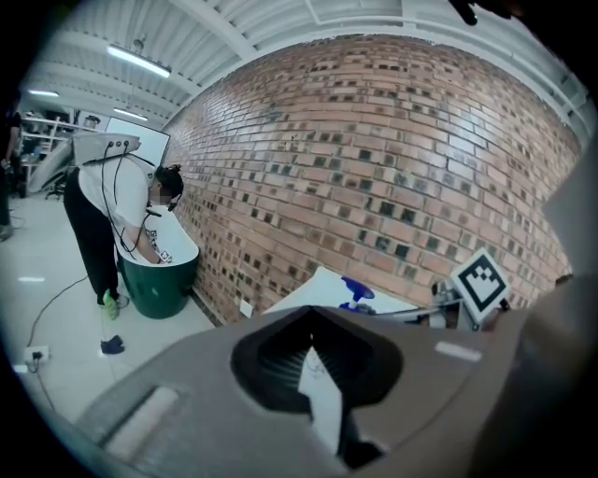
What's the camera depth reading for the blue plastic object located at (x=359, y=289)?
About 15.2 cm.
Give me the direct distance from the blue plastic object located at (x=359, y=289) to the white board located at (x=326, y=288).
Best guess: 33.2 cm.
